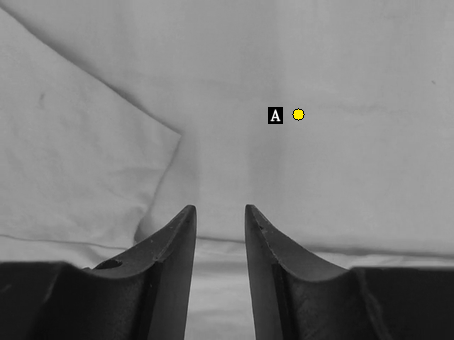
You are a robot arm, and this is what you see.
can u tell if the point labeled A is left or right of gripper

right

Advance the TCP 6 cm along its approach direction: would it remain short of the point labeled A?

yep

